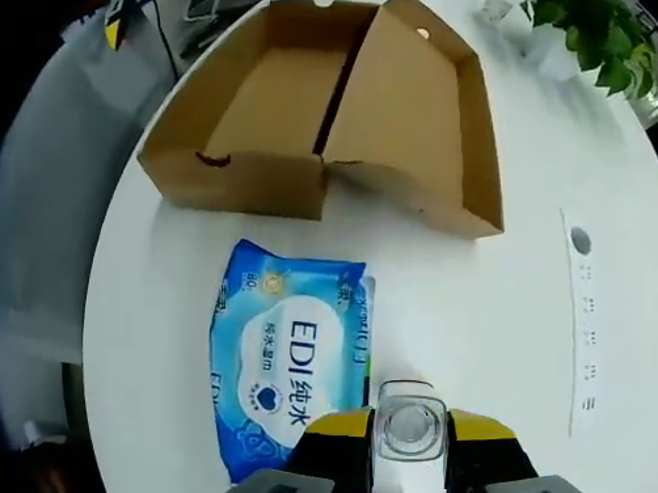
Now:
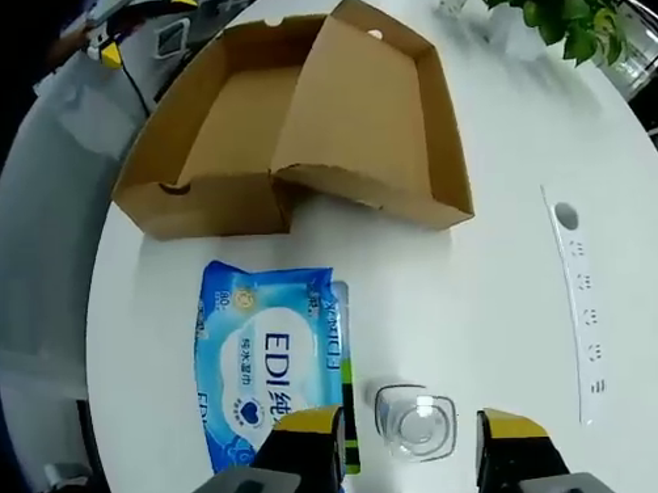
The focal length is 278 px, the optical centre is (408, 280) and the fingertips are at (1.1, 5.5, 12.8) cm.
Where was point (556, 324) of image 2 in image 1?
[559, 341]
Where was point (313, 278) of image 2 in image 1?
[346, 271]
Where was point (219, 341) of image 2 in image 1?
[241, 322]
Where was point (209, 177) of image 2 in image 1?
[253, 154]
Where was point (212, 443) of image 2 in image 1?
[222, 426]
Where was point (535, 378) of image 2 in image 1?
[535, 390]
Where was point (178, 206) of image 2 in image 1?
[213, 177]
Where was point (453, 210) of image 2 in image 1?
[485, 224]
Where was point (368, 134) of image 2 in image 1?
[414, 136]
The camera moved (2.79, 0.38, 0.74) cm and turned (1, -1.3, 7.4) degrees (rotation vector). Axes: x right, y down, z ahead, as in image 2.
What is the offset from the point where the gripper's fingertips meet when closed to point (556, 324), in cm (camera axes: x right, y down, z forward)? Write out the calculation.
Same point in image 1: (559, 341)
Lens distortion: too large to triangulate
Depth by eye ≈ 26.1 cm
Right of the camera ≈ 15.6 cm
Down from the camera ≈ 4.6 cm
Offset = (right, down, depth) - fingertips = (15.6, 4.6, 26.1) - (1.1, 5.5, 12.8) = (14.5, -0.9, 13.3) cm
Between the fingers? no
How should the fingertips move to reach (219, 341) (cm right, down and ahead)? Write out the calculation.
Same point in image 1: (241, 322)
Lens distortion: too large to triangulate
Depth by eye ≈ 16.4 cm
Right of the camera ≈ -13.7 cm
Down from the camera ≈ 4.4 cm
Offset = (right, down, depth) - fingertips = (-13.7, 4.4, 16.4) - (1.1, 5.5, 12.8) = (-14.8, -1.1, 3.6) cm
Between the fingers? no
